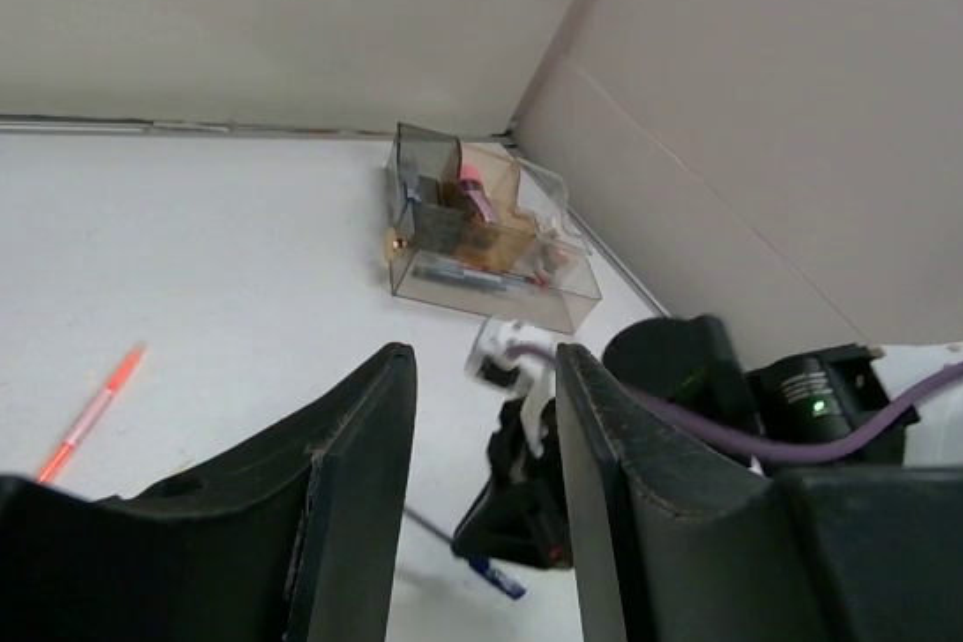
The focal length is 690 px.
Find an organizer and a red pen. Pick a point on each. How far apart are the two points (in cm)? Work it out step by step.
Organizer: at (480, 242), depth: about 77.3 cm
Red pen: at (120, 376), depth: about 49.5 cm
Difference across the image: about 27.2 cm
Depth difference = 77.3 - 49.5 = 27.8 cm
Distance = sqrt(difference across the image^2 + depth difference^2) = sqrt(27.2^2 + 27.8^2) = 38.9 cm
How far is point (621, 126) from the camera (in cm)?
99.5
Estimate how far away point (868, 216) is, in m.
0.782
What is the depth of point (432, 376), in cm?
64.4
